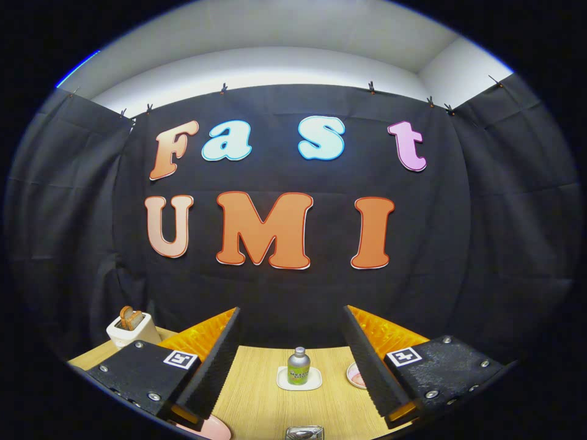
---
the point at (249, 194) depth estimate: 73 centimetres
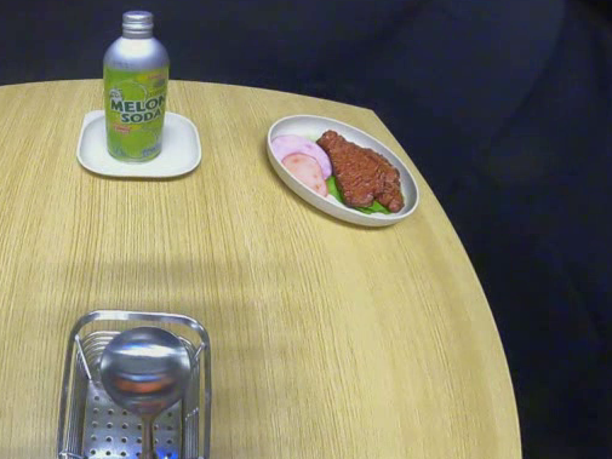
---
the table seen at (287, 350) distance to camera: 31 centimetres
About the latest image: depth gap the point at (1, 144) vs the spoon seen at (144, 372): 25 centimetres
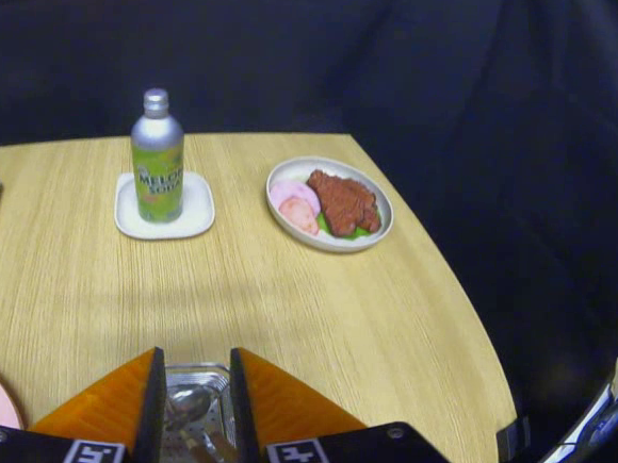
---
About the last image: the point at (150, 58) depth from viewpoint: 52 centimetres
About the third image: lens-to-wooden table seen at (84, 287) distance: 33 centimetres
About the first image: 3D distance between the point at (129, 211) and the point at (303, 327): 103 centimetres
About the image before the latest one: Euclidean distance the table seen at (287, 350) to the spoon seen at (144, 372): 19 centimetres
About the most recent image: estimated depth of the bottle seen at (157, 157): 35 centimetres
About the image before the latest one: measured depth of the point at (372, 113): 71 centimetres
